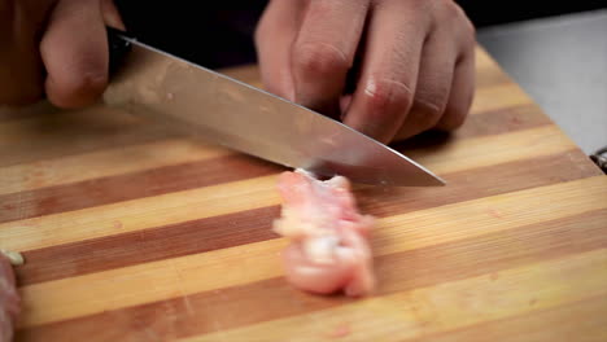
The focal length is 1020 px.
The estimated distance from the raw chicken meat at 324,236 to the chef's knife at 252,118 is 88 mm.
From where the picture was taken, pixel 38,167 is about 542 mm away.
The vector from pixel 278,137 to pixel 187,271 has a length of 90 mm.
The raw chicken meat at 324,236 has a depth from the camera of 470 mm.
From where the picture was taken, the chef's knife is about 527 mm away.
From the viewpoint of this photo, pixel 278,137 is 526 mm away.
